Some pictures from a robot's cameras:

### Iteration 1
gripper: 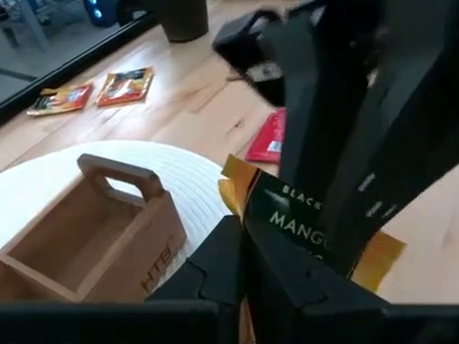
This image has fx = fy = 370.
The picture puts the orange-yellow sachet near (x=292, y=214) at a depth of 0.109 m.
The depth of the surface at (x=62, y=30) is 3.563 m.
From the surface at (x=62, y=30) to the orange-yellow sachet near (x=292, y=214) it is 4.100 m.
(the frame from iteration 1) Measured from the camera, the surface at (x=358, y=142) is 0.103 m away.
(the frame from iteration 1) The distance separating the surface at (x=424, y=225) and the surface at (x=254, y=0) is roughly 0.503 m.

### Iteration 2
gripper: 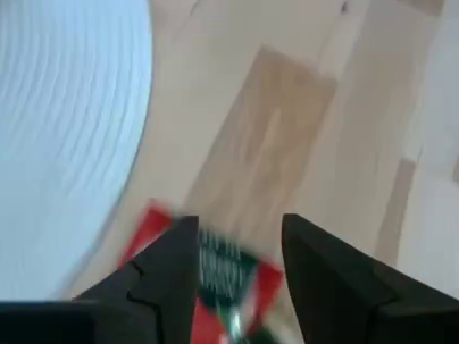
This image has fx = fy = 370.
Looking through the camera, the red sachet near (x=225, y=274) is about 0.156 m away.

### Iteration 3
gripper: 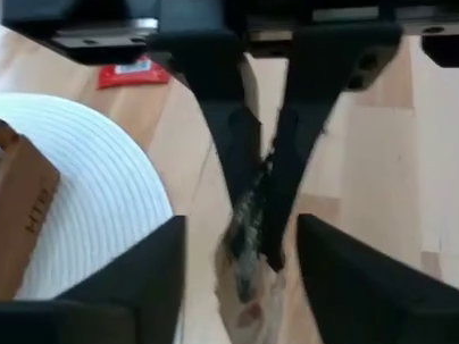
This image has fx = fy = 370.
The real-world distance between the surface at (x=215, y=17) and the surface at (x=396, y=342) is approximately 0.092 m.
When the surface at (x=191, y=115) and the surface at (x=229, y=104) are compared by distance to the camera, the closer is the surface at (x=229, y=104).
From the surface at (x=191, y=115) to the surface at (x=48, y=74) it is 0.153 m.

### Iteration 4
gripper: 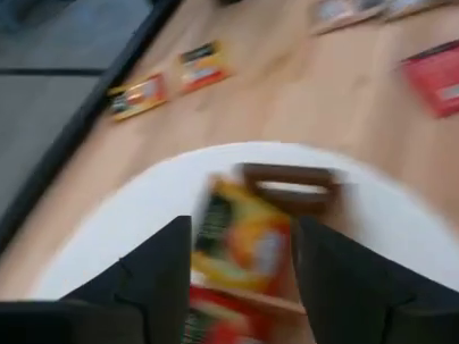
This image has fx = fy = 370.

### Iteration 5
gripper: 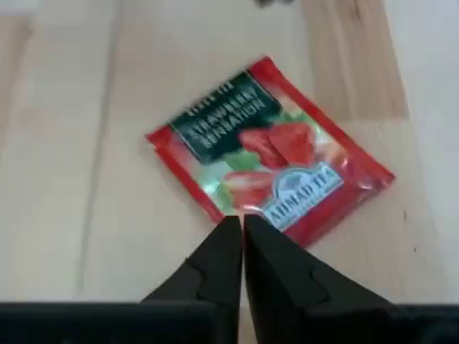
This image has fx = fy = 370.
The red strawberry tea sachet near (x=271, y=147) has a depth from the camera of 0.150 m.
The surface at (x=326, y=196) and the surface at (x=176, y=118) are 0.069 m apart.
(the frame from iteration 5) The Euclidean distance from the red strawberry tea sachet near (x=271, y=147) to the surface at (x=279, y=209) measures 0.026 m.
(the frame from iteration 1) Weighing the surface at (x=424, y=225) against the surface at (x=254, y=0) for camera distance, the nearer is the surface at (x=424, y=225).
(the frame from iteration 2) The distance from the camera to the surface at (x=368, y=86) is 0.203 m.
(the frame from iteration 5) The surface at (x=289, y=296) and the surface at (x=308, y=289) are 0.004 m apart.
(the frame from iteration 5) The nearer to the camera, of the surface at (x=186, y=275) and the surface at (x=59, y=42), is the surface at (x=186, y=275).
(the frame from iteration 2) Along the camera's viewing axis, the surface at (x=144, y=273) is 0.069 m out.
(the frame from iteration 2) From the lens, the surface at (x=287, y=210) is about 0.172 m away.
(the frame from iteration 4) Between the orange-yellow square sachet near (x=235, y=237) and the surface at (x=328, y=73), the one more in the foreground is the orange-yellow square sachet near (x=235, y=237).
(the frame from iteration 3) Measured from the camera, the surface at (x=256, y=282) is 0.110 m away.
